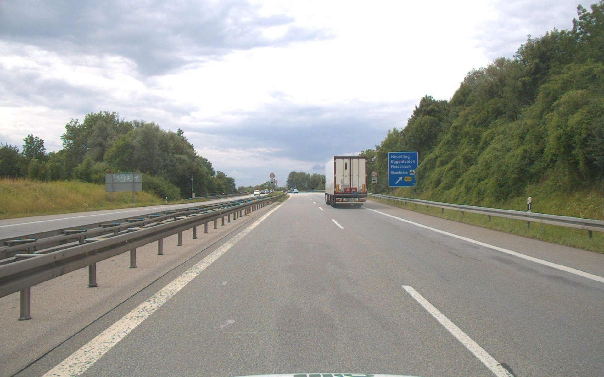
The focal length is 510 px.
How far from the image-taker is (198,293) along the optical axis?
7506 millimetres

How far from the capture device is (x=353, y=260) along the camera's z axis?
1111cm

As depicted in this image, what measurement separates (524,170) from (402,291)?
2537 cm

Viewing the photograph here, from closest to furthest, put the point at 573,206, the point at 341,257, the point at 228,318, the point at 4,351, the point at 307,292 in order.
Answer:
the point at 4,351, the point at 228,318, the point at 307,292, the point at 341,257, the point at 573,206

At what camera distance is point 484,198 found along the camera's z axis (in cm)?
3361

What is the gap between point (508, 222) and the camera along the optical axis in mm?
22445

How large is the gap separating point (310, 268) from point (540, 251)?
6.90 metres

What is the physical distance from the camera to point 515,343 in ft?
17.0

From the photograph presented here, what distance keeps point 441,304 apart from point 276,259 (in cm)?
490

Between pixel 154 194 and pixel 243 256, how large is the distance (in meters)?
70.4

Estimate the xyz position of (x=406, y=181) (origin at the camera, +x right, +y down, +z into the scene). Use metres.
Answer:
(11.45, -0.42, 58.37)

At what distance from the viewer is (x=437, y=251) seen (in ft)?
42.2

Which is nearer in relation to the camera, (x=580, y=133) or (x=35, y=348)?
(x=35, y=348)

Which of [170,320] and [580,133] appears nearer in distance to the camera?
[170,320]

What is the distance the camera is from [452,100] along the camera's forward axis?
232 ft

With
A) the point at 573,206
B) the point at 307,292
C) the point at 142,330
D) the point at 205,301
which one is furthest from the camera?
the point at 573,206

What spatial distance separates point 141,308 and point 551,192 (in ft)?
82.9

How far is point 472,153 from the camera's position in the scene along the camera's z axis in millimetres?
42596

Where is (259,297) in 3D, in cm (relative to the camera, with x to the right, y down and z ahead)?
(-67, 152, 718)

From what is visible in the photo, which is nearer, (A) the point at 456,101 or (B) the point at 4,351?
(B) the point at 4,351

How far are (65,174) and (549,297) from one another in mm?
59402

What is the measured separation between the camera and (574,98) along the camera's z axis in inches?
1000

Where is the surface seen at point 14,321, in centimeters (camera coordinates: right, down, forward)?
(-350, 156, 608)
